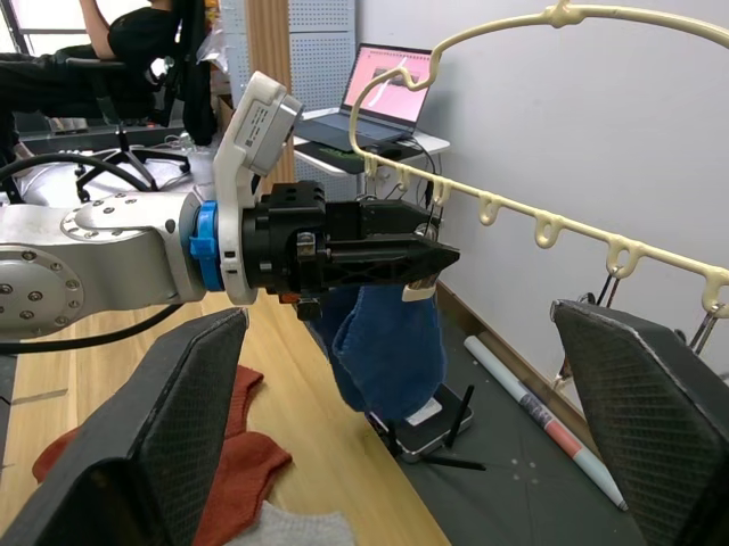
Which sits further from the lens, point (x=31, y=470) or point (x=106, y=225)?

Point (x=31, y=470)

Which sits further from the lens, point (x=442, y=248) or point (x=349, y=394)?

Point (x=349, y=394)

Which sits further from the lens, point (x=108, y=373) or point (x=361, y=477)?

Point (x=108, y=373)

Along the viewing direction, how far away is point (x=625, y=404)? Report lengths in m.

0.08 metres

